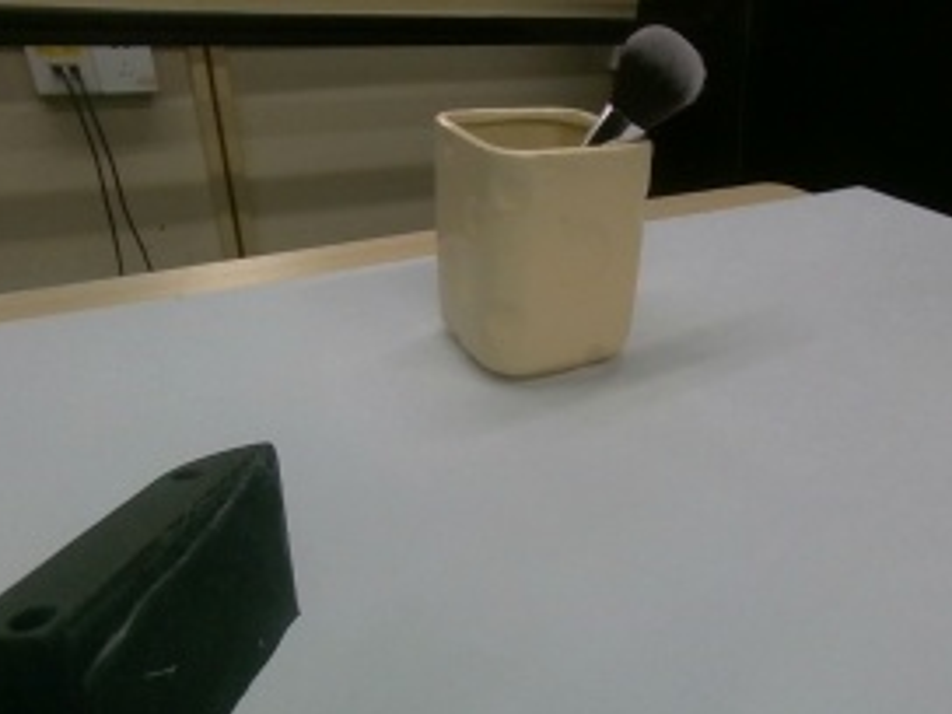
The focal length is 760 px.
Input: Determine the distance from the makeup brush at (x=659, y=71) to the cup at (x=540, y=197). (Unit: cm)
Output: Close to 7.1 cm.
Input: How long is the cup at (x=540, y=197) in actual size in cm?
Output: I'd say 13.3 cm.
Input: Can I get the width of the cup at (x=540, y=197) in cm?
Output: About 9.4 cm.
